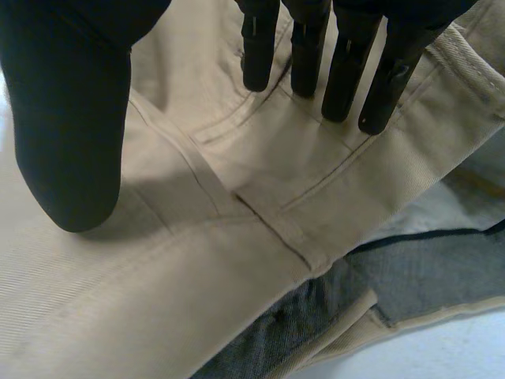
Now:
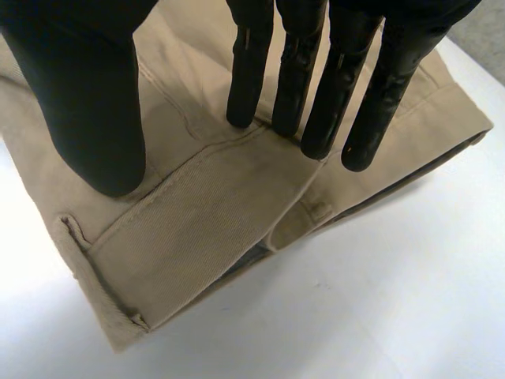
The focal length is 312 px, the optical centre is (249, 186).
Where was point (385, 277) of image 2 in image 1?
out of view
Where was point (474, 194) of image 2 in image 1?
out of view
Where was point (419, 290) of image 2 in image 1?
out of view
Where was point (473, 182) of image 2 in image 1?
out of view
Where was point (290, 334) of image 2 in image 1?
out of view
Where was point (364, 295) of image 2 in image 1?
out of view
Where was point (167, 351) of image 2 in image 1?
out of view
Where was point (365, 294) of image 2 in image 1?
out of view
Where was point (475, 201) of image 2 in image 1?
out of view
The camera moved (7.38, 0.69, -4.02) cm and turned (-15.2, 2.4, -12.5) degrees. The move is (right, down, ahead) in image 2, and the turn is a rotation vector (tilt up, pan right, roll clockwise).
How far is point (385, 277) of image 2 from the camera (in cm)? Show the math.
In image 1: out of view, so can't triangulate
Depth by eye ≈ 30.2 cm
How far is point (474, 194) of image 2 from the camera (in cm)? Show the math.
In image 1: out of view, so can't triangulate
Depth by eye ≈ 37.2 cm
